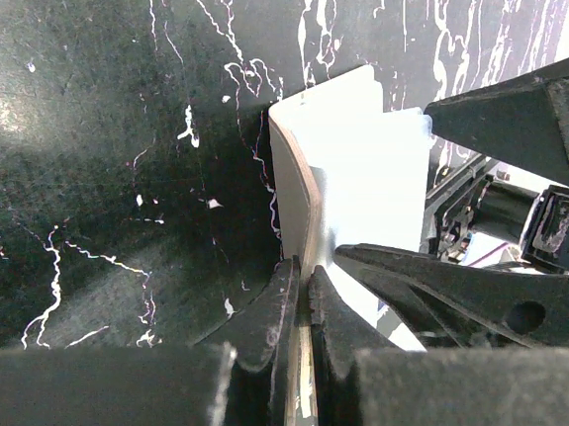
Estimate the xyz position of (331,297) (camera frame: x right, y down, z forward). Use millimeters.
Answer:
(12, 21, 107)

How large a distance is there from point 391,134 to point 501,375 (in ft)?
0.499

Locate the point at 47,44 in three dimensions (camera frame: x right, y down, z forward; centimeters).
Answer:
(-6.2, -4.4, 11.6)

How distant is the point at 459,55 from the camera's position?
321mm

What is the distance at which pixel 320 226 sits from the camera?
5.81 inches

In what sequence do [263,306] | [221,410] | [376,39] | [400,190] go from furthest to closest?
1. [376,39]
2. [400,190]
3. [263,306]
4. [221,410]

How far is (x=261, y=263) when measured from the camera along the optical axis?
21.8 centimetres

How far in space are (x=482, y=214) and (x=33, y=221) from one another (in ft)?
1.416

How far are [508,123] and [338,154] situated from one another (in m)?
0.069

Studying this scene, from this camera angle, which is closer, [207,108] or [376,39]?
[207,108]

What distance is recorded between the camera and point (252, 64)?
0.561 ft

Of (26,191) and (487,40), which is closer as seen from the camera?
(26,191)

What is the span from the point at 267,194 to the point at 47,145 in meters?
0.099

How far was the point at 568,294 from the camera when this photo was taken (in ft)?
0.283

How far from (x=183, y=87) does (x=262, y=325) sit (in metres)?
0.096

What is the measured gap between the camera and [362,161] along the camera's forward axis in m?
0.159

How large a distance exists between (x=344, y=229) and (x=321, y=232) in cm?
1.5

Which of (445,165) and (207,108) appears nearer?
(207,108)

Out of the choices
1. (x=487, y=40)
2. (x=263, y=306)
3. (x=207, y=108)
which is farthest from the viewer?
(x=487, y=40)

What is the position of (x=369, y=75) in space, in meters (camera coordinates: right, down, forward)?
(0.047, -0.076, 0.234)

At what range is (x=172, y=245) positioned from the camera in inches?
6.72

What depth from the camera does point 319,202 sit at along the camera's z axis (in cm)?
14.3

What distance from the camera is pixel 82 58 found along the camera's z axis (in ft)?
0.407
